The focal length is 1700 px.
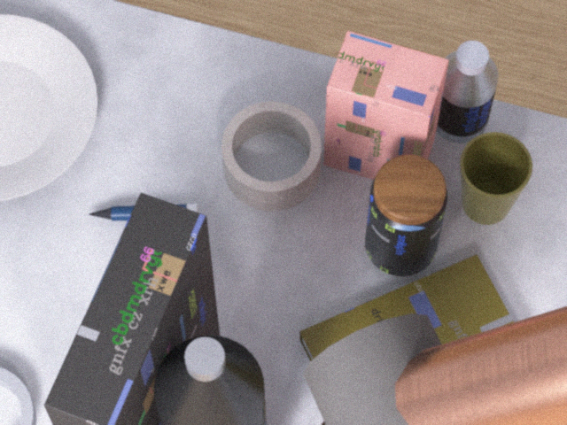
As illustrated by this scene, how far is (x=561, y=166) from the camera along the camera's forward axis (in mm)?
1680

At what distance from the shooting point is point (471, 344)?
115.2 centimetres

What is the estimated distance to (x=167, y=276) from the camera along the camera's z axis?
132.4 cm

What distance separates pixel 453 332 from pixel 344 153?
8.02 inches

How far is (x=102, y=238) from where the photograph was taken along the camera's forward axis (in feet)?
5.42

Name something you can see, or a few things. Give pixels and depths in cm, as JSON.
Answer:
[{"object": "cup", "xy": [493, 174], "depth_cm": 165.6}]

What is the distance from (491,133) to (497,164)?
0.05 metres

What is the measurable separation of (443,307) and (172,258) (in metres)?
0.36

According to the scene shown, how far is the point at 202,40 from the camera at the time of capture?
1.74 m

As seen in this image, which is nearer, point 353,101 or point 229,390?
point 229,390

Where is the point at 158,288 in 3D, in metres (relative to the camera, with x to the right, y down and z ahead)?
(-0.097, 0.059, 1.320)

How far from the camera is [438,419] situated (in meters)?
1.16

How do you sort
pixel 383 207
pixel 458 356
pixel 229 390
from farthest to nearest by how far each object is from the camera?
pixel 383 207
pixel 229 390
pixel 458 356

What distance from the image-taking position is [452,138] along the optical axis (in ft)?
5.52

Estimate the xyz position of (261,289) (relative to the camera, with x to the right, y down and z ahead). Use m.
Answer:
(-0.021, 0.074, 1.629)

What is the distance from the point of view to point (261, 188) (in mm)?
1619

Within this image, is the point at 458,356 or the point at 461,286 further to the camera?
the point at 461,286

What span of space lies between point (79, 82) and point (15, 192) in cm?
13.4
